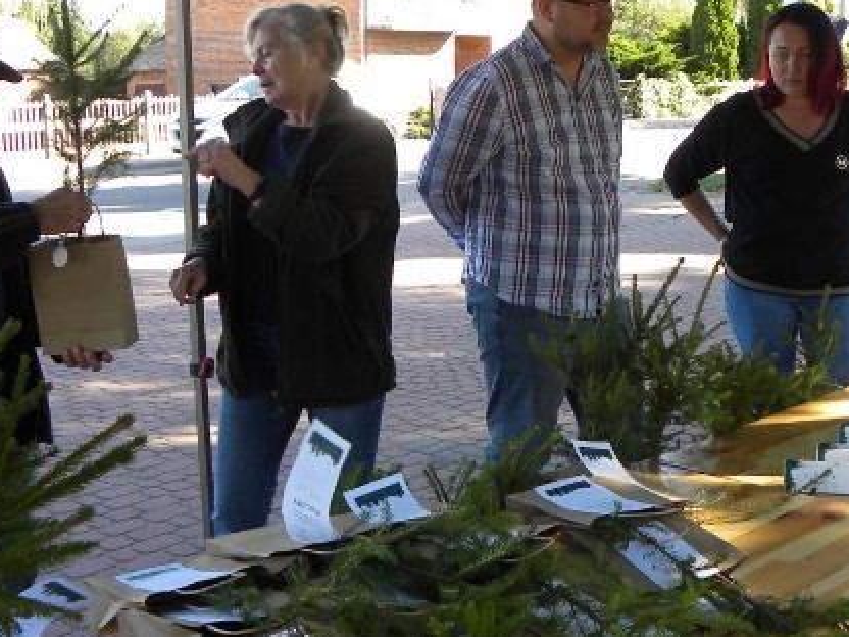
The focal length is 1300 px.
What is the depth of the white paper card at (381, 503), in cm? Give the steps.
Endpoints: (343, 495), (429, 515)
Actual size ≈ 14.4 cm
Size in pixels = √((429 - 343)² + (515 - 495)²) = 88 px
Depth = focal length · actual size / size in pixels = 1300 · 14.4 / 88 = 212.7 cm
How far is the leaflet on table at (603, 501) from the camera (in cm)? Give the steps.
Endpoints: (532, 490), (660, 510)
Actual size ≈ 22.2 cm
Size in pixels = √((660 - 532)² + (510 - 490)²) = 130 px
Depth = focal length · actual size / size in pixels = 1300 · 22.2 / 130 = 222.0 cm
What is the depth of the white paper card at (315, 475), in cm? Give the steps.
Endpoints: (319, 420), (302, 546)
Actual size ≈ 20.8 cm
Size in pixels = √((319 - 302)² + (546 - 420)²) = 127 px
Depth = focal length · actual size / size in pixels = 1300 · 20.8 / 127 = 212.9 cm
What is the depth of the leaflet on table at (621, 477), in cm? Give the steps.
Endpoints: (574, 440), (661, 506)
Actual size ≈ 21.5 cm
Size in pixels = √((661 - 574)² + (506 - 440)²) = 109 px
Depth = focal length · actual size / size in pixels = 1300 · 21.5 / 109 = 256.4 cm
